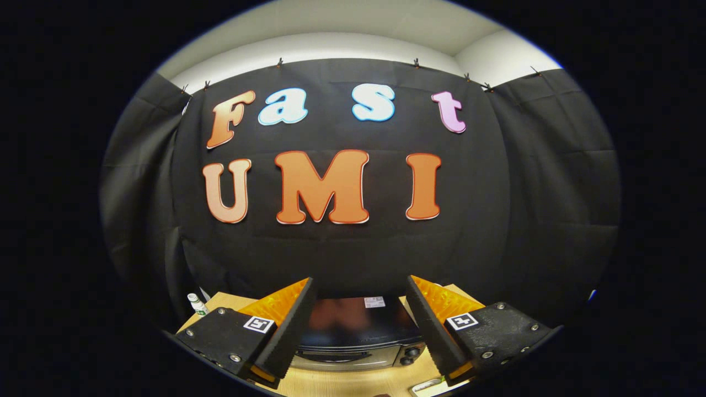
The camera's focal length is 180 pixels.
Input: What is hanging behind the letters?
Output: It is a black cloth or curtain.
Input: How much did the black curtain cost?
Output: Can't tell from the photo.
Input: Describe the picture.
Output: A fisheye view shows colourful letters on a black curtain, with a two-fingered gripper and a dark oven-like appliance on a wooden surface below.
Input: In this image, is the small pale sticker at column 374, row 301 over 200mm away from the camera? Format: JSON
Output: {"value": true}
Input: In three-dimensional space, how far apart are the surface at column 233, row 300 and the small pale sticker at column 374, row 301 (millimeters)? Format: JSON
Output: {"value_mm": 626}
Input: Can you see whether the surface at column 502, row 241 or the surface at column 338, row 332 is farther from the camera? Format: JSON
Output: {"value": "surface at column 502, row 241"}
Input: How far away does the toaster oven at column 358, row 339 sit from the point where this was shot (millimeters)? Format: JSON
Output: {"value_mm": 234}
